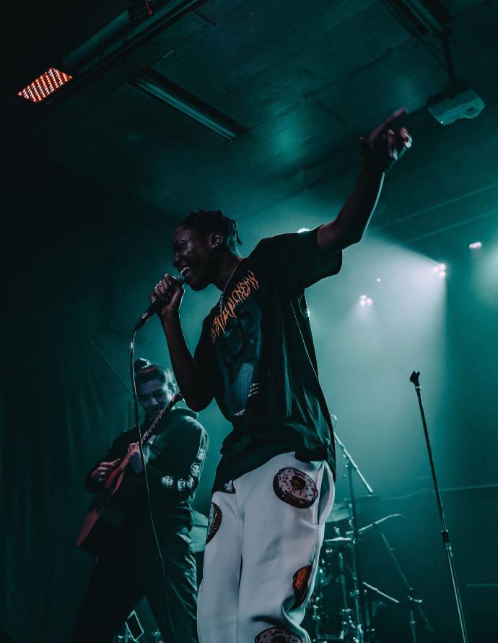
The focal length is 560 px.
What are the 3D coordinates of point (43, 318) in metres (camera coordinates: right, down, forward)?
(-2.02, -0.03, 5.54)

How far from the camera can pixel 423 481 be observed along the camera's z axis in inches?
296

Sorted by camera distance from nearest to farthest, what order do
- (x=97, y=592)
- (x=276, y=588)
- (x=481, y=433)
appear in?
(x=276, y=588) → (x=97, y=592) → (x=481, y=433)

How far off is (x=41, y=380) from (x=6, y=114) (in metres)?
2.70

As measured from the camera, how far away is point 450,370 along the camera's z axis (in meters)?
8.05

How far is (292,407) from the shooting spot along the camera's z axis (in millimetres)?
1718

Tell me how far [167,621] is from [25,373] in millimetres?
2928

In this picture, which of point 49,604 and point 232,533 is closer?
point 232,533

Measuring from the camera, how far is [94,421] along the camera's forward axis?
5.61 m

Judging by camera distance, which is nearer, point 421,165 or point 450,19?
point 450,19

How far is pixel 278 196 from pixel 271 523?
6254 millimetres

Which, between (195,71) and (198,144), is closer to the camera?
(195,71)

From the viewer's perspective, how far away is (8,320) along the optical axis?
5242mm

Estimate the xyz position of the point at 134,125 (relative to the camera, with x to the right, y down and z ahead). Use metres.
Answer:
(-1.20, -2.05, 5.90)

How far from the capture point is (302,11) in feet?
15.2

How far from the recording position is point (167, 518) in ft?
11.5

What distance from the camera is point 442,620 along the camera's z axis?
253 inches

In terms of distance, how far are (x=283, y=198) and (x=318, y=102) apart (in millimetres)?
1699

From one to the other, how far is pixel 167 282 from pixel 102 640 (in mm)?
2162

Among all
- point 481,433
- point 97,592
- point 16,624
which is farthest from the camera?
point 481,433

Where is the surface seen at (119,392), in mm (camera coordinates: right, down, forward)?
(-1368, 751, 5949)

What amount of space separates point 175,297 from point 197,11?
3.34 m

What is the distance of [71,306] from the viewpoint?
5863mm
